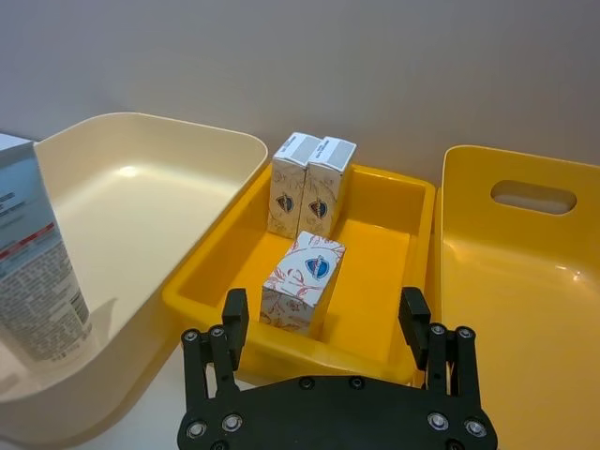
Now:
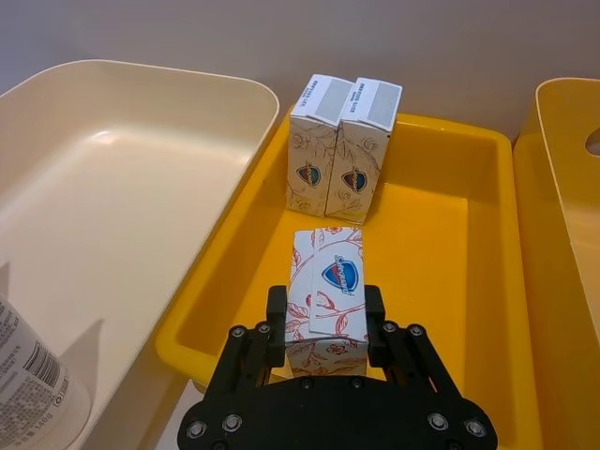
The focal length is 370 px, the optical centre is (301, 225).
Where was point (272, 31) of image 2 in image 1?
[266, 101]
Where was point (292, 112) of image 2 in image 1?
[275, 155]
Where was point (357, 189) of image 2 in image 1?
[320, 216]
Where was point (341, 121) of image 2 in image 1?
[308, 163]
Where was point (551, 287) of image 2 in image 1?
[432, 269]
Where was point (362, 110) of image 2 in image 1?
[324, 156]
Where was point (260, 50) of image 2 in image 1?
[257, 113]
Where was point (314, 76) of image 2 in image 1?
[294, 133]
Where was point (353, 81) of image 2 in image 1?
[322, 138]
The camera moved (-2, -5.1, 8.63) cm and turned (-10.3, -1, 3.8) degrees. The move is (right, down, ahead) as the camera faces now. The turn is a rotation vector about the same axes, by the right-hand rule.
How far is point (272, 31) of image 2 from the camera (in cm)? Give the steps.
In image 1: (266, 101)
Lens distortion: small
With the camera's turn undone = (266, 101) rotated by (10.3, 1, -3.8) degrees = (259, 24)
Shift in x = 259 - 272 = -13 px
Pixels from centre = 259 - 301 = -42 px
Depth = (focal length * move right - pixels from centre * move ahead) / shift = (370 * (-2) - (-42) * 8.63) / (-13) = (-740 - (-362.46)) / (-13) = -377.54 / (-13) = 29.0 cm
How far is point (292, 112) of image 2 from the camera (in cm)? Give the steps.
In image 1: (275, 155)
Lens distortion: small
With the camera's turn undone = (275, 155) rotated by (10.3, 1, -3.8) degrees = (273, 85)
Shift in y = 85 - 112 = -27 px
Pixels from centre = 85 - 225 = -140 px
Depth = (focal length * move down - pixels from centre * move ahead) / shift = (370 * (-5.1) - (-140) * 8.63) / (-27) = (-1887 - (-1208.2)) / (-27) = -678.8 / (-27) = 25.1 cm
